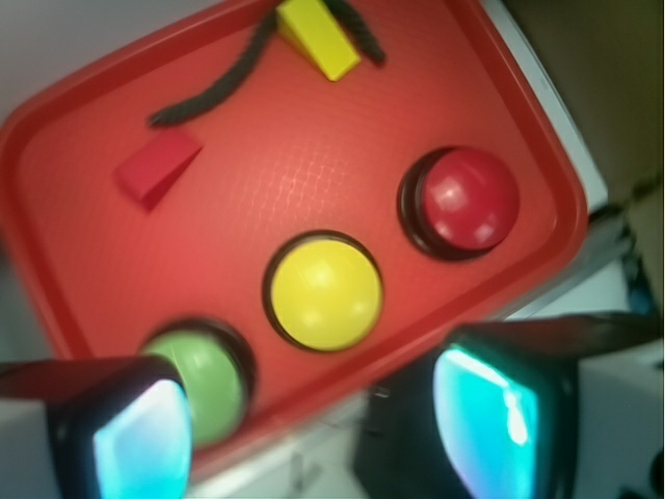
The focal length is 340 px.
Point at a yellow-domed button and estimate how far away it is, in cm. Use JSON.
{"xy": [324, 293], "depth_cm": 22.1}
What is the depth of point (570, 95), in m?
0.282
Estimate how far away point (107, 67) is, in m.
0.247
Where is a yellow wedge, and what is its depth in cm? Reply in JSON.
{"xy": [316, 36], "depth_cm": 25.3}
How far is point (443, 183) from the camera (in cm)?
23.6
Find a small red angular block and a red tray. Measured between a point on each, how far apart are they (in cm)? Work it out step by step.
Small red angular block: at (156, 169), depth ≈ 24.6 cm
Red tray: at (261, 197), depth ≈ 26.0 cm
Offset across the image ≈ 7.7 cm
Depth offset = 26.0 − 24.6 = 1.4 cm
Total distance = √(offset across the image² + depth offset²) = √(7.7² + 1.4²) = 7.8 cm
